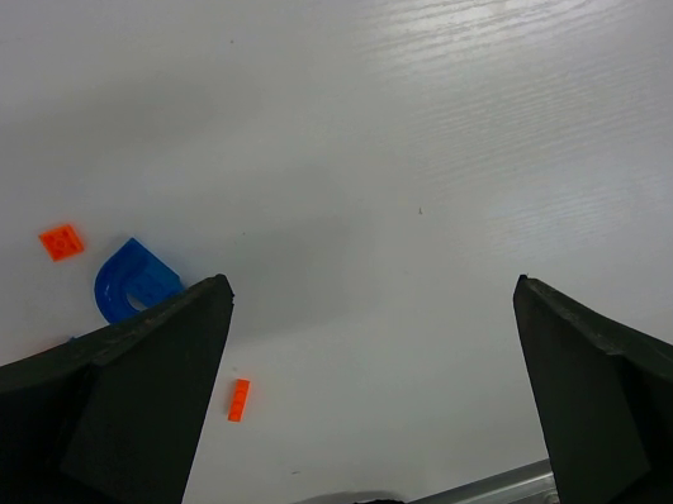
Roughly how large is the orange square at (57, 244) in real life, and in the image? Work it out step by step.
Real size ≈ 1.7 cm
Edge pixels: (47, 249), (77, 236)
Size in pixels = √((77 − 47)² + (249 − 236)²) = 33 px
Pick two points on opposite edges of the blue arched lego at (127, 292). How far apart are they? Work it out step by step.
Real size ≈ 4.2 cm
Edge pixels: (103, 316), (159, 261)
Size in pixels = √((159 − 103)² + (316 − 261)²) = 78 px
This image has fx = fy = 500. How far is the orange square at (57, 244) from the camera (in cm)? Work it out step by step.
Distance = focal length × real size ÷ size in pixels = 500 × 1.7 ÷ 33 = 25.8 cm
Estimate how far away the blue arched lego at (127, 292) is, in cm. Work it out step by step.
Distance = focal length × real size ÷ size in pixels = 500 × 4.2 ÷ 78 = 26.9 cm
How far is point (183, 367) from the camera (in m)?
0.117
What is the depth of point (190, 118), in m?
0.252
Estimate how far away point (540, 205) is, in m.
0.296
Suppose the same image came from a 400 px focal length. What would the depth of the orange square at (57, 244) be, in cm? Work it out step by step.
Distance = focal length × real size ÷ size in pixels = 400 × 1.7 ÷ 33 = 20.6 cm
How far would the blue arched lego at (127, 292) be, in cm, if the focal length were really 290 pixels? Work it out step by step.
Distance = focal length × real size ÷ size in pixels = 290 × 4.2 ÷ 78 = 15.6 cm
